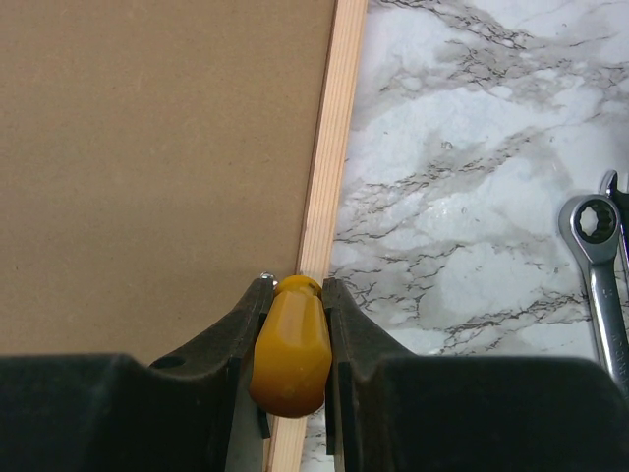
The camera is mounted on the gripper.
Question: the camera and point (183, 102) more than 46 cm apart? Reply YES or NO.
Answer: NO.

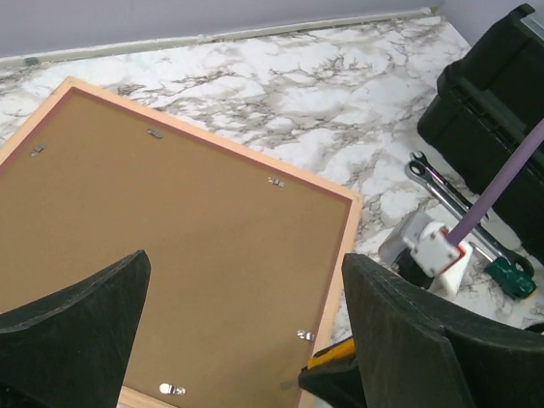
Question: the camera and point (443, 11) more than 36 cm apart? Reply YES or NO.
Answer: YES.

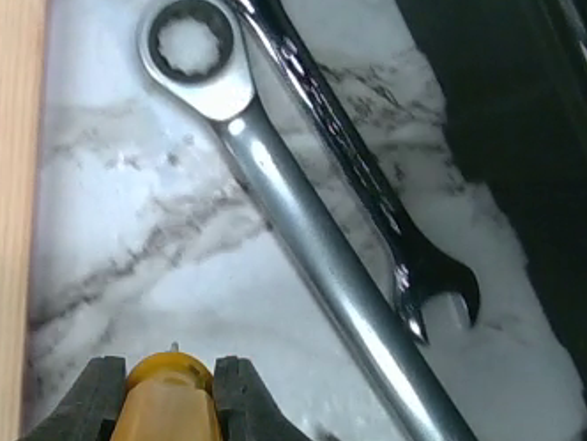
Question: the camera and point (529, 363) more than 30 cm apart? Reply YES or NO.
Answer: NO.

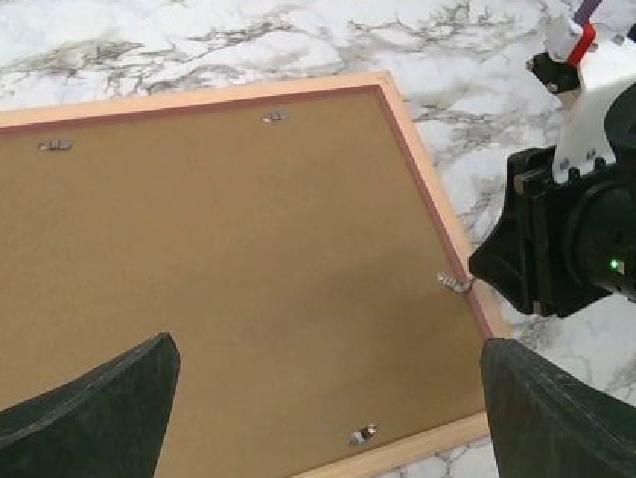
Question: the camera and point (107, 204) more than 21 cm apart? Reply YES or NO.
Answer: YES.

